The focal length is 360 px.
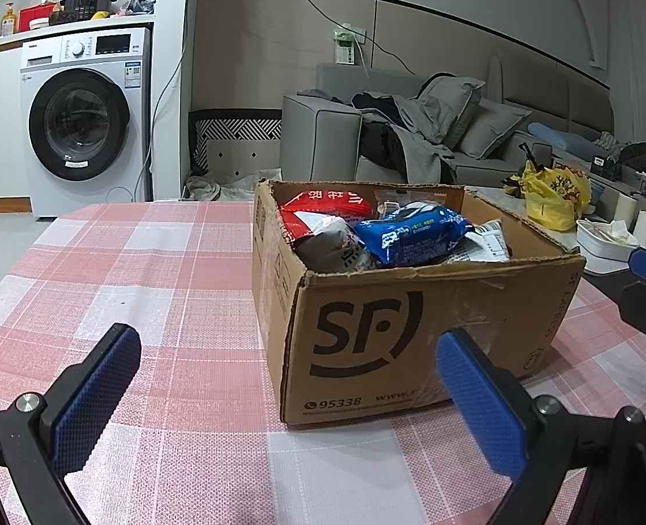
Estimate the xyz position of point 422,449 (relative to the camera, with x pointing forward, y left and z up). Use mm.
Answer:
(237, -78, -144)

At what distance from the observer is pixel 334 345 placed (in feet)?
0.69

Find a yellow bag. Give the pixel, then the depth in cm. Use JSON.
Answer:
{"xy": [555, 195], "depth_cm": 111.2}

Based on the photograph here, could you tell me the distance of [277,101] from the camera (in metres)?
2.27

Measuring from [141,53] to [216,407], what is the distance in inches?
76.56

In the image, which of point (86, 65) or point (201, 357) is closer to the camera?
point (201, 357)

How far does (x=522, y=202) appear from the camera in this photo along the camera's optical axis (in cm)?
145.6

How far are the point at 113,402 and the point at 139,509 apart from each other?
0.14 metres

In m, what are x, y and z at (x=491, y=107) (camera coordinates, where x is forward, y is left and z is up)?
(2.330, -1.334, 1.154)

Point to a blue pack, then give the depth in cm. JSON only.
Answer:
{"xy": [416, 235], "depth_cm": 25.6}

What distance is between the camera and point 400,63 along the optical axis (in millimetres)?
2389

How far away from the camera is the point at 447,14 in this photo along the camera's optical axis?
2290 mm

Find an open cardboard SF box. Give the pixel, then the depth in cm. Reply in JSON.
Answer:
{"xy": [413, 330], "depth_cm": 21.8}

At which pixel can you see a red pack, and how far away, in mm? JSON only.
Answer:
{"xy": [327, 206], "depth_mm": 306}

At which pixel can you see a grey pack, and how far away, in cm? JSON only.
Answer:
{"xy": [333, 252], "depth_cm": 23.4}

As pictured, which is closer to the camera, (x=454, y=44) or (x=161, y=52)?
(x=161, y=52)

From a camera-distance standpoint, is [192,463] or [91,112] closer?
[192,463]

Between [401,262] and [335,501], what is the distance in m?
0.17

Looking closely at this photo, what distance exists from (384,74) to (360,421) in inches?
102.75

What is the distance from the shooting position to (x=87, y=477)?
0.17 m

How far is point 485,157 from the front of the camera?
2364 mm

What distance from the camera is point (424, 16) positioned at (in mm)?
2252

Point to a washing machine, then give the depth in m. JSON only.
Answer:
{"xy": [85, 128], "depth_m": 1.575}
